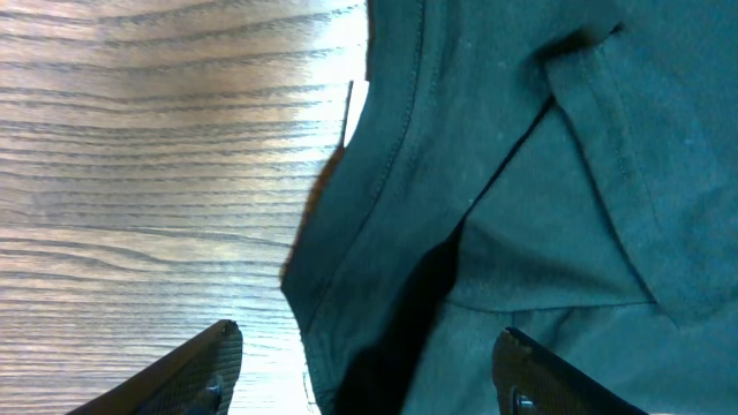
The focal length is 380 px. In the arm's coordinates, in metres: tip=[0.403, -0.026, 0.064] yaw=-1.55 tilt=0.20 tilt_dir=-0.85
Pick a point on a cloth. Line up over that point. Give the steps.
Cloth: pixel (595, 265)
Spot straight below the gripper: (344, 237)
Offset right in the picture ≈ 0.122 m
Offset up in the picture ≈ -0.021 m
Picture right, in the arm's axes = (cos(yaw), sin(yaw)) = (cos(-1.55), sin(-1.55)) = (0.021, -1.000)
Picture up, in the arm's axes = (-sin(yaw), cos(yaw)) = (1.000, 0.021)
Move = offset right × picture right + offset up × picture up = 0.122 × (0.021, -1.000) + (-0.021) × (1.000, 0.021) = (-0.018, -0.122) m
Target = tip + move = (0.403, -0.026) + (-0.018, -0.122) = (0.385, -0.148) m
Length of the move = √((-0.018)² + (-0.122)²) = 0.123 m
Already lined up (within 0.02 m)? 0.123 ≥ 0.02, so no
